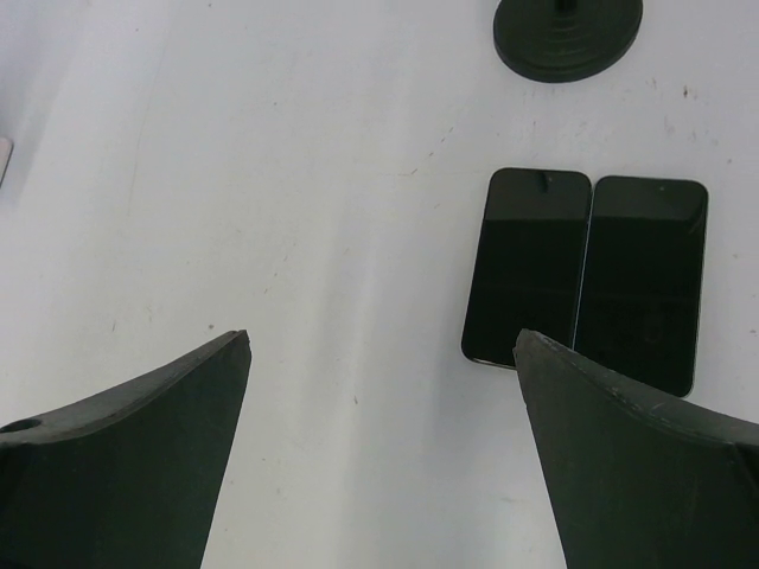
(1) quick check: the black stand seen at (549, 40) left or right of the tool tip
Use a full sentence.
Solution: Relative to the gripper, the black stand seen at (549, 40) is on the right.
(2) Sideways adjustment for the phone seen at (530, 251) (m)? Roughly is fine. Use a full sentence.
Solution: Relative to the jaws, the side-to-side position of the phone seen at (530, 251) is 0.10 m right.
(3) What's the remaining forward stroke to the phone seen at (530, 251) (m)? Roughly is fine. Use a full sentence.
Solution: The approach depth from the fingertips to the phone seen at (530, 251) is about 0.14 m.
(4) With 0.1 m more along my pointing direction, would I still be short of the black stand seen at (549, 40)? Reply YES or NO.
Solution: YES
